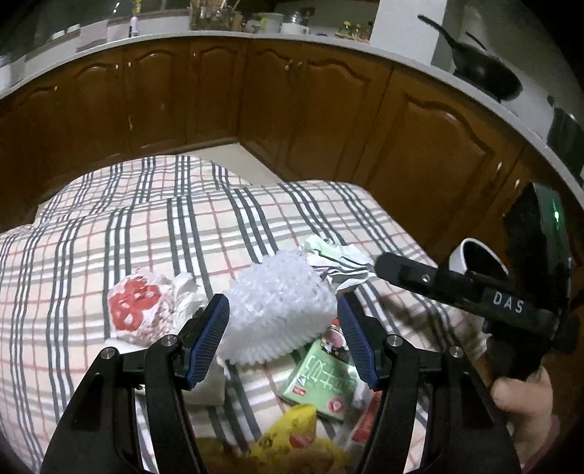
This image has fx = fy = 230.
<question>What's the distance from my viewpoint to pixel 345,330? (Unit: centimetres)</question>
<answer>The range from the camera to pixel 345,330 is 10.1 cm.</answer>
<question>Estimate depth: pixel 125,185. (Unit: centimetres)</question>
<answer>Pixel 125,185 appears at a camera distance of 35.2 cm.</answer>
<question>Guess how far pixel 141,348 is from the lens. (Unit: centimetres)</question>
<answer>From the lens, pixel 141,348 is about 10.4 cm away.</answer>
